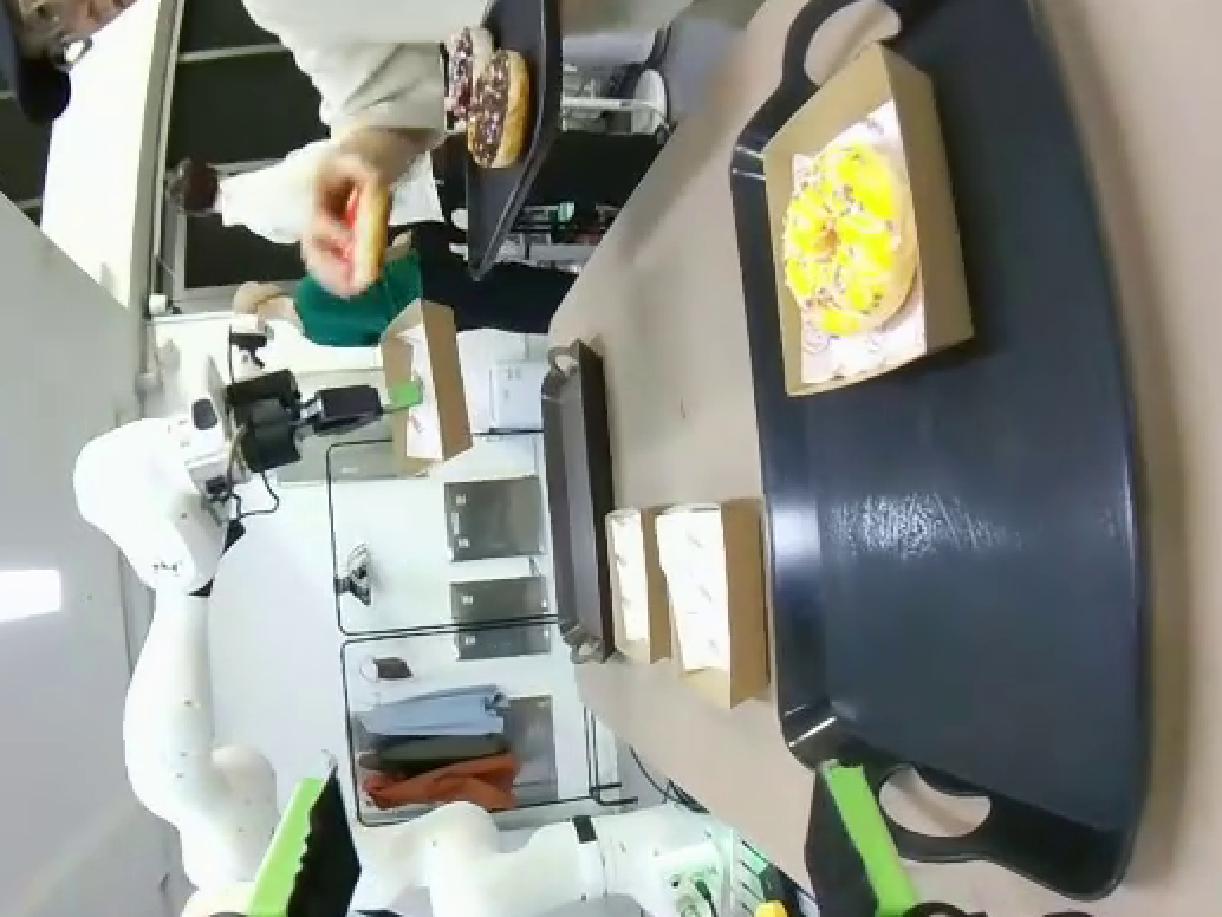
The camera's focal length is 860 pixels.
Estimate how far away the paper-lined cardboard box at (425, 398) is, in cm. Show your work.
True size ~ 14.2 cm
Edges: (411, 304), (435, 461)
Apparent size = sqrt((435 - 411)**2 + (461 - 304)**2) = 159 px
Depth = focal length * true size / apparent size = 860 * 14.2 / 159 = 76.8 cm
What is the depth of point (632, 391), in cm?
85.9
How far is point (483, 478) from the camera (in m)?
4.38
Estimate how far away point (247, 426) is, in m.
0.75
